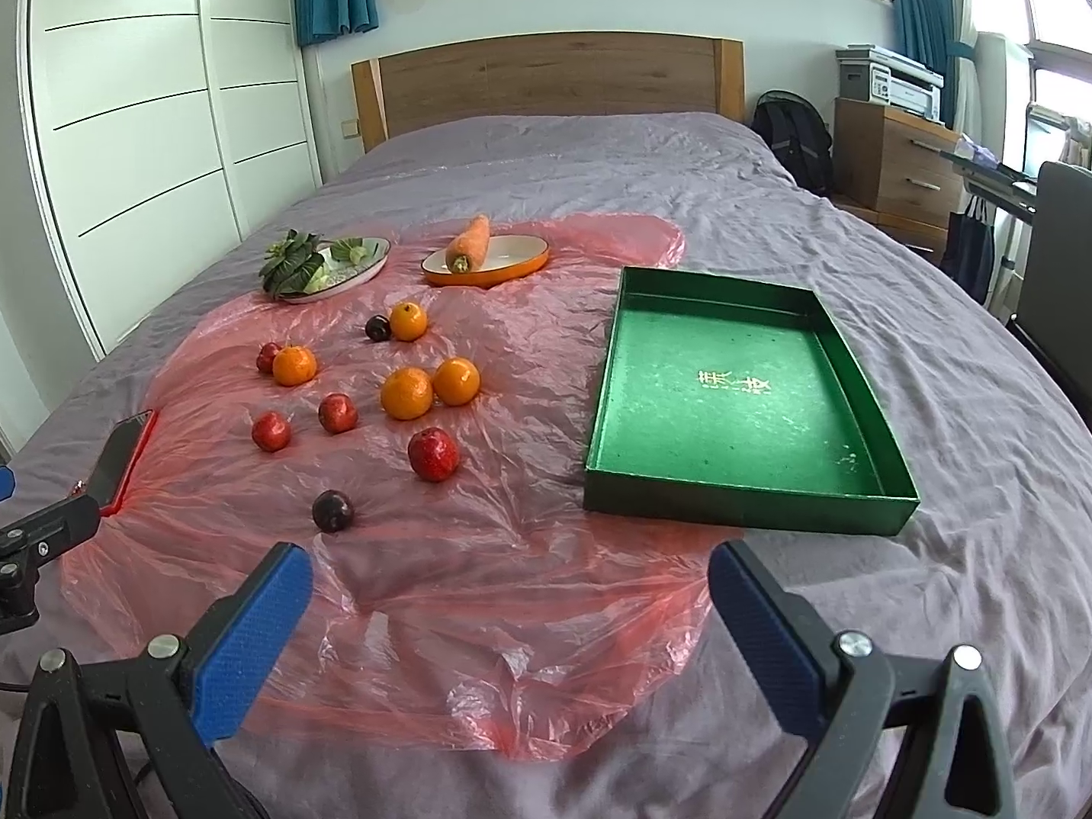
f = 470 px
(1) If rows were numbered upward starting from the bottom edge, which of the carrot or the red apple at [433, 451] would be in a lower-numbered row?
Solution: the red apple
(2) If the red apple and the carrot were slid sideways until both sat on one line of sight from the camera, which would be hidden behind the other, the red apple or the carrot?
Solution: the carrot
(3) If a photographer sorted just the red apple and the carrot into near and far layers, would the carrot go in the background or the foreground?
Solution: the background
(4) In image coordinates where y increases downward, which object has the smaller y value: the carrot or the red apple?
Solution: the carrot
